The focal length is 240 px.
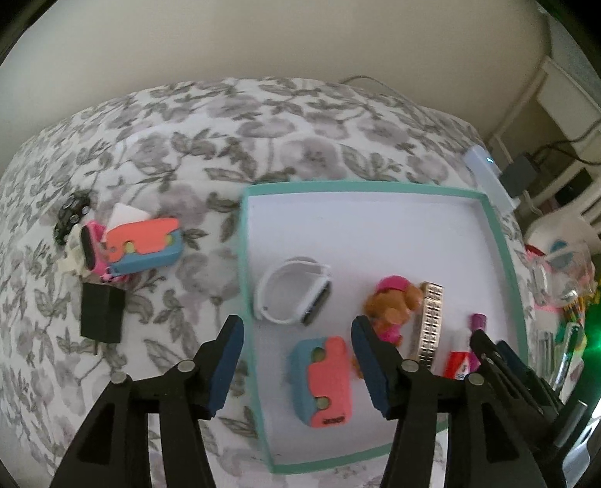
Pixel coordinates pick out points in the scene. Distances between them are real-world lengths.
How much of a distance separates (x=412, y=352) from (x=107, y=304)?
261 millimetres

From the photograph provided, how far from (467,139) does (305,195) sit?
0.362m

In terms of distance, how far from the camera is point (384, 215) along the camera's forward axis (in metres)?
0.229

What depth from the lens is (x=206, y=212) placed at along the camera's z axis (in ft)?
0.712

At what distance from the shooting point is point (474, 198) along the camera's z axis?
0.789 feet

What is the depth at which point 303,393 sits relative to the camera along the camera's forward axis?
144 mm

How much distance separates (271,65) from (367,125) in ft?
0.710

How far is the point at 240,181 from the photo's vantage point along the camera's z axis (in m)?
0.231

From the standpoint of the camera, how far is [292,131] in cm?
27.0

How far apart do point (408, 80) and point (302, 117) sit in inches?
9.99

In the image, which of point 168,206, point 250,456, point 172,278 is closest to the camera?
point 250,456

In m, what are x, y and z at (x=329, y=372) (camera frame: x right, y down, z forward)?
(0.021, 0.090, 0.149)

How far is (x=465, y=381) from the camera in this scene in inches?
2.32

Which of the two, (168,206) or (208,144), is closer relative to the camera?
(168,206)

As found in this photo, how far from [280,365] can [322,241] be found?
0.111 meters

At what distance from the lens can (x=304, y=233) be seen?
8.38 inches

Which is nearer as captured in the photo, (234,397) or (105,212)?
(234,397)

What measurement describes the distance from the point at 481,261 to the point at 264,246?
250 millimetres

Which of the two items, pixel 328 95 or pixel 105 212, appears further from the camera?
pixel 328 95

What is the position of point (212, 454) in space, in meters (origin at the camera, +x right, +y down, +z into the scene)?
(-0.073, 0.173, 0.128)

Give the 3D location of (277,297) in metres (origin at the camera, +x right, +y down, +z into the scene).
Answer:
(-0.018, 0.043, 0.188)

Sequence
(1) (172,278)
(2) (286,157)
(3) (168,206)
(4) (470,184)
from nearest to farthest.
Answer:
(1) (172,278)
(3) (168,206)
(2) (286,157)
(4) (470,184)

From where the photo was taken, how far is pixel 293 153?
252mm
